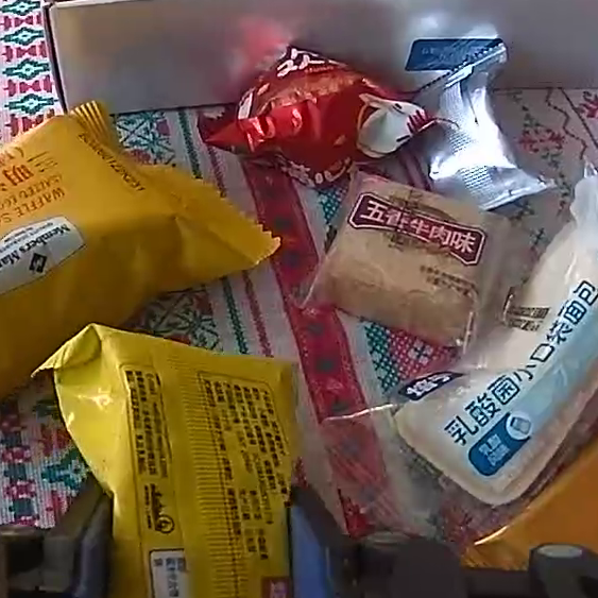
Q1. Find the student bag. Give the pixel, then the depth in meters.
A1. not in the image

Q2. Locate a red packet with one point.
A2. column 309, row 115

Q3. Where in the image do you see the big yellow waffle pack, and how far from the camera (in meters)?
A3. column 1, row 290, 0.17m

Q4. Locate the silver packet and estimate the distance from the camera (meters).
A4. column 467, row 126, 0.22m

